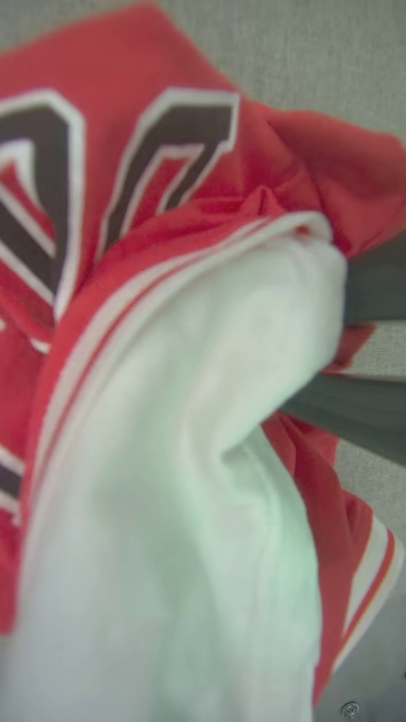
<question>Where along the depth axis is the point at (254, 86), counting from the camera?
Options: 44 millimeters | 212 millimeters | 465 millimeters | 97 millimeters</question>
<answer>97 millimeters</answer>
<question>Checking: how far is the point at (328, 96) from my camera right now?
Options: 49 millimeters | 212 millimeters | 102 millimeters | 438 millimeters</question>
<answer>102 millimeters</answer>
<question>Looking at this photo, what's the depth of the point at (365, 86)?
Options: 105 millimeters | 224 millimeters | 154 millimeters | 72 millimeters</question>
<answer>105 millimeters</answer>
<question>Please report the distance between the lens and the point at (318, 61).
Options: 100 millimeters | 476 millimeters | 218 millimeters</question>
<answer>100 millimeters</answer>
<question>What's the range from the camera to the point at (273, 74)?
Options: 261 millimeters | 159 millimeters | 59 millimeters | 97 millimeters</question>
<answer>97 millimeters</answer>
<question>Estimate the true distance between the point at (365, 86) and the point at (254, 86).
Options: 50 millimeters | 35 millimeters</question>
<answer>50 millimeters</answer>
